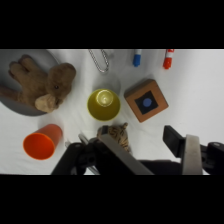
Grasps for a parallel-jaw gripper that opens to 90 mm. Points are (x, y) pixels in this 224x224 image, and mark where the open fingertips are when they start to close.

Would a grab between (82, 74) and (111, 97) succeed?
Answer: No

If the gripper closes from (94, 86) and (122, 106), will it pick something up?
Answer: Yes

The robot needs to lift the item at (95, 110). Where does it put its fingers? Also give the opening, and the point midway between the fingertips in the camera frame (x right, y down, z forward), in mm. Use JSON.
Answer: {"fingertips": [[103, 122], [123, 95]], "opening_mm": 88, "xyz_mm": [2, -11, 318]}

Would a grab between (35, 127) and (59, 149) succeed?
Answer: Yes

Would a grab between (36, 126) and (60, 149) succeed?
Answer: Yes

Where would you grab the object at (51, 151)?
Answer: [[31, 130], [56, 151]]

